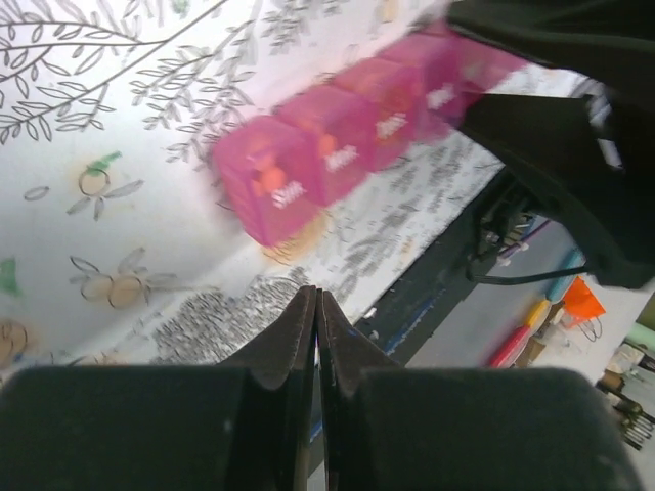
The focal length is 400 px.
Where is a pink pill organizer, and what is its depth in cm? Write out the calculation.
Pixel: (338, 118)
Edges: (315, 87), (355, 186)
Size in the image = sqrt((355 - 315)**2 + (186 - 87)**2) = 107 px
True size ~ 4.1 cm
Depth = focal length * true size / size in the image = 400 * 4.1 / 107 = 15.3 cm
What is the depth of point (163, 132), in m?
0.124
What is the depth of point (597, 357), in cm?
206.3
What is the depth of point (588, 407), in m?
0.033
